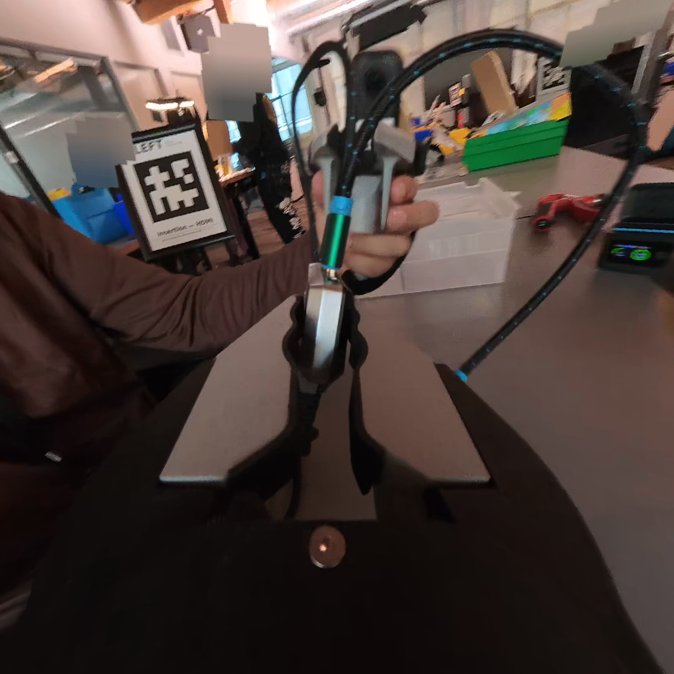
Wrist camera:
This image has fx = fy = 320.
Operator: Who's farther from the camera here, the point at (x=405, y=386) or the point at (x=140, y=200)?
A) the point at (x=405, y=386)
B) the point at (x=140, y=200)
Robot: B) the point at (x=140, y=200)
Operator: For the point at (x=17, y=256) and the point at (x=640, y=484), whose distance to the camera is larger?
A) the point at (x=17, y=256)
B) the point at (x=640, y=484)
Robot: A) the point at (x=17, y=256)
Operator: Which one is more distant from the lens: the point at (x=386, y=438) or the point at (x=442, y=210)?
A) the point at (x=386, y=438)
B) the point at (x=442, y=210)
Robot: B) the point at (x=442, y=210)
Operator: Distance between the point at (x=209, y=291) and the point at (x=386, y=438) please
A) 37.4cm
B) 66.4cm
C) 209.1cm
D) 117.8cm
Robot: A) 37.4cm
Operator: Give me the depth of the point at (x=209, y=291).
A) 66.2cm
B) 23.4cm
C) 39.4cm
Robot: C) 39.4cm
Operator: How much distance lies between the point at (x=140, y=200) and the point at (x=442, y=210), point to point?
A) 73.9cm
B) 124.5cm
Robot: A) 73.9cm
